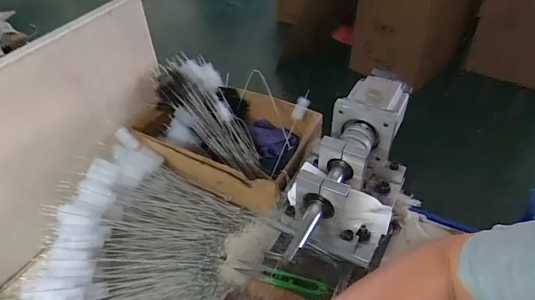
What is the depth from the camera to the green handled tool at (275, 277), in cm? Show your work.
Edges: (236, 266), (328, 293)
Physical size across the view ≈ 12.1 cm
Size in pixels = √((328 - 236)² + (293 - 266)²) = 96 px
Focal length ≈ 390 px
Depth = focal length × physical size / size in pixels = 390 × 12.1 / 96 = 49.2 cm
